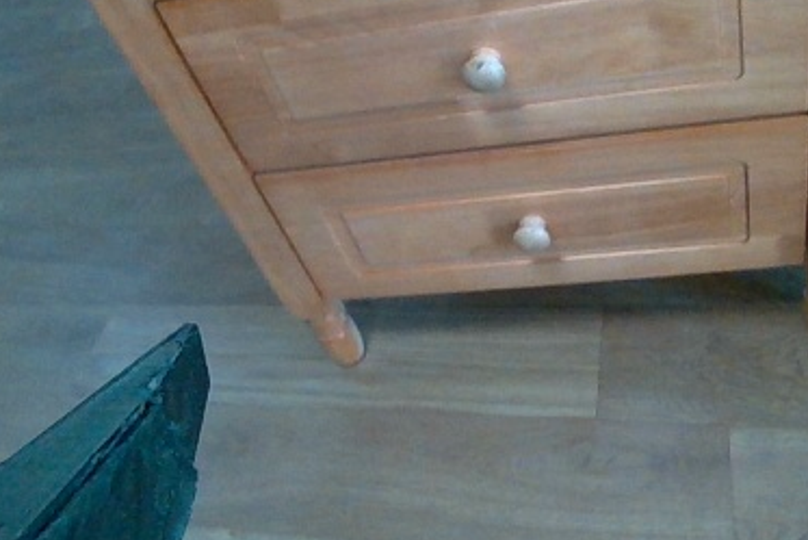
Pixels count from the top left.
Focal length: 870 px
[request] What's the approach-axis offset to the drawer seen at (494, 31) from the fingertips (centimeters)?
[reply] approximately 37.9 centimeters
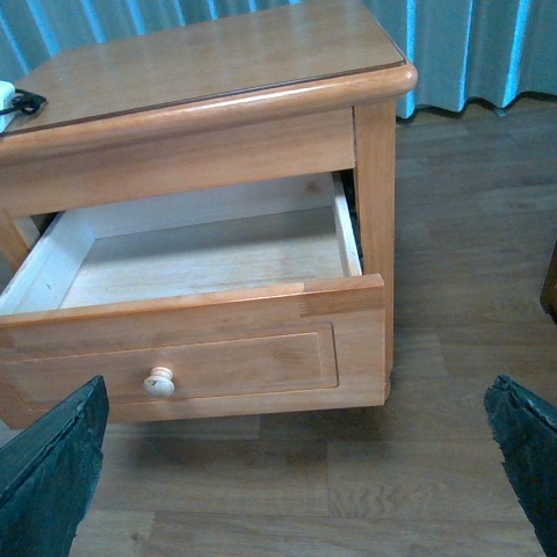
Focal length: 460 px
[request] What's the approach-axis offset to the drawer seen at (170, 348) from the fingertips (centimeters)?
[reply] approximately 22.0 centimeters
